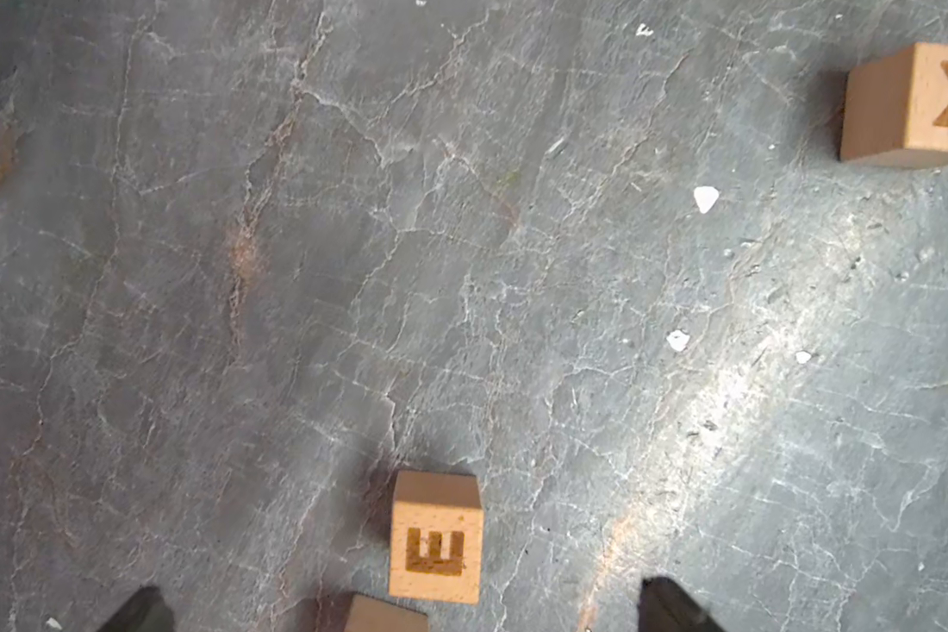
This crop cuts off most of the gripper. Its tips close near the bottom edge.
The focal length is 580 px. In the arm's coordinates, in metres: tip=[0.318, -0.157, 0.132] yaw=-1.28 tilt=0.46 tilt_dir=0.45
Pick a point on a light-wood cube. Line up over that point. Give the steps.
Light-wood cube: at (926, 108)
Where the gripper would land: (430, 418)
Offset right in the picture ≈ 0.151 m
Offset up in the picture ≈ 0.098 m
Picture right, in the arm's axes = (cos(yaw), sin(yaw)) = (cos(-1.28), sin(-1.28)) = (0.287, -0.958)
Picture up, in the arm's axes = (-sin(yaw), cos(yaw)) = (0.958, 0.287)
Move = offset right × picture right + offset up × picture up = 0.151 × (0.287, -0.958) + 0.098 × (0.958, 0.287) = (0.137, -0.117) m
Target = tip + move = (0.318, -0.157) + (0.137, -0.117) = (0.455, -0.274) m
Distance to move = √(0.137² + (-0.117)²) = 0.180 m
Lined up to begin with (within 0.02 m)? 0.180 ≥ 0.02, so no
